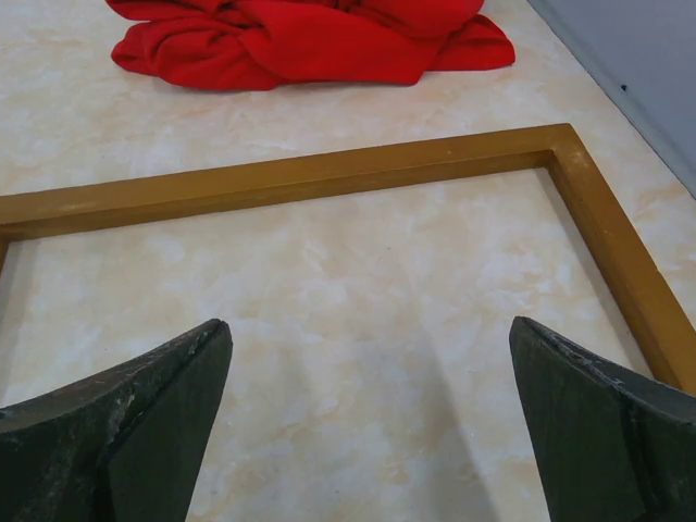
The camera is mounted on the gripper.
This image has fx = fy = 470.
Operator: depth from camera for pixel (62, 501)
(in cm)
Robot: Roughly 7.3 cm from the viewpoint.
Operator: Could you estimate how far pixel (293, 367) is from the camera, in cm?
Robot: Looks like 21.8 cm.
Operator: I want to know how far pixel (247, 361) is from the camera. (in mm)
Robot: It's about 220 mm away.
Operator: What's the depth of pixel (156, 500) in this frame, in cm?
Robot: About 10.2 cm from the camera.
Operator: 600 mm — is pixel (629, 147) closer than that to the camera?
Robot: yes
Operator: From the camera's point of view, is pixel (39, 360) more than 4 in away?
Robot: yes
